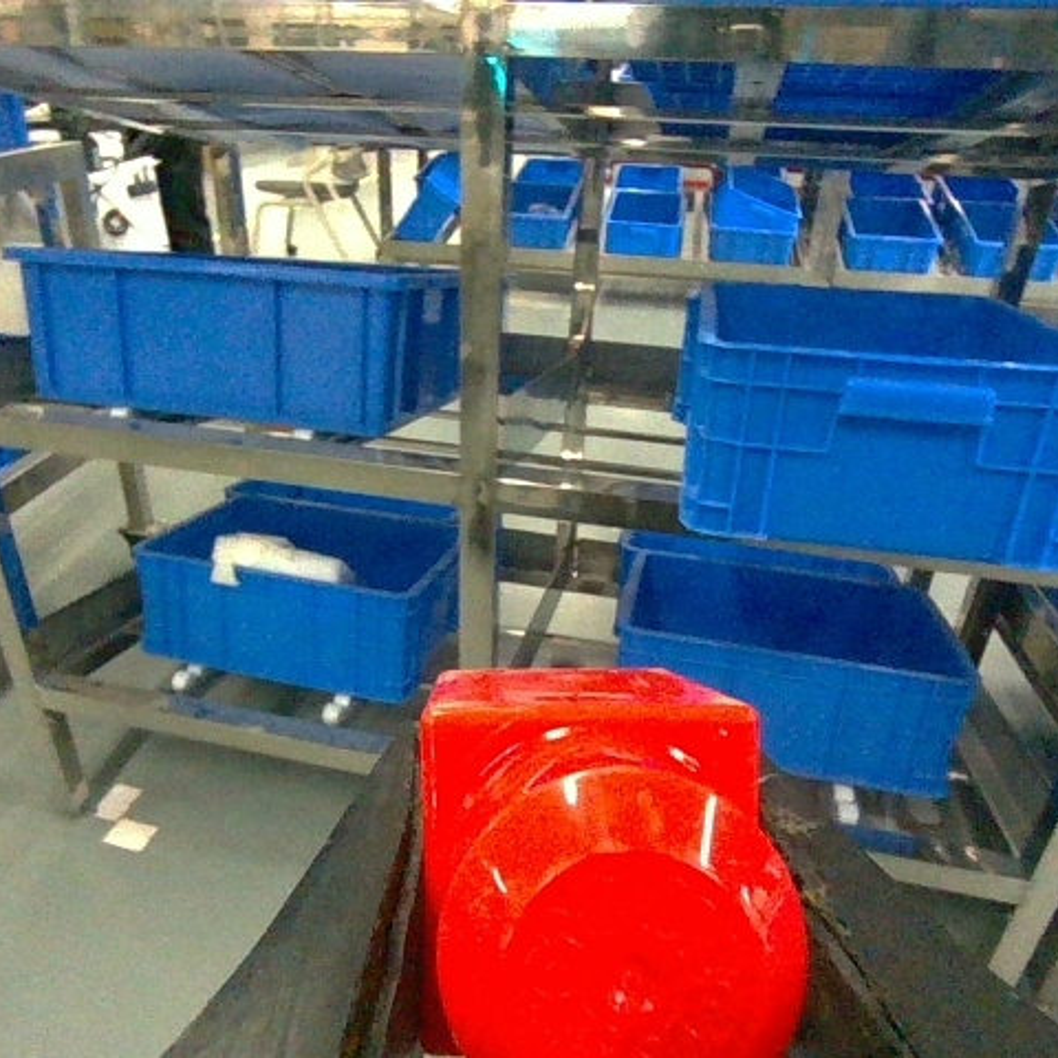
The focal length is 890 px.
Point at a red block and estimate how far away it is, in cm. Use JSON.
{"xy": [611, 898], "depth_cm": 6.3}
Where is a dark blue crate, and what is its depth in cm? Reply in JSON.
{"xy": [909, 424], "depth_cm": 67.0}
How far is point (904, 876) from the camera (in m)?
1.013
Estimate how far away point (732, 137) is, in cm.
105.1
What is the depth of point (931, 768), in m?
1.063
